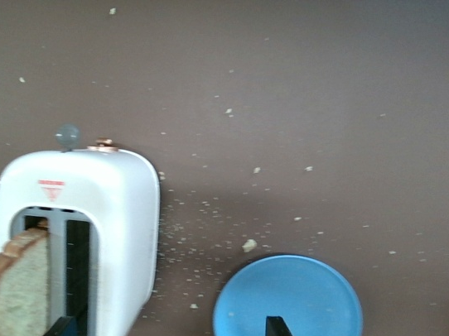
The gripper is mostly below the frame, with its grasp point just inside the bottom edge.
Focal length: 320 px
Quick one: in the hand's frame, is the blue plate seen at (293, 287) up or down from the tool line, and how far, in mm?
down: 81 mm
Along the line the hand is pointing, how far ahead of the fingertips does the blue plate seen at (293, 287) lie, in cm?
27.4 cm
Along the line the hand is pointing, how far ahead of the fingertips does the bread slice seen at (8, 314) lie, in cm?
8.7 cm
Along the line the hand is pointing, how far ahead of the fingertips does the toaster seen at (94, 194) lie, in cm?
13.0 cm
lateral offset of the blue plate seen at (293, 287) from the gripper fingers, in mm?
right: 150 mm
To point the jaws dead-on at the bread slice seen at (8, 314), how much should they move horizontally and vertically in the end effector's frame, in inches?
left: 5.4 in, down: 1.4 in
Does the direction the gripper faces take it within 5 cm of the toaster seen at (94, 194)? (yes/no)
no
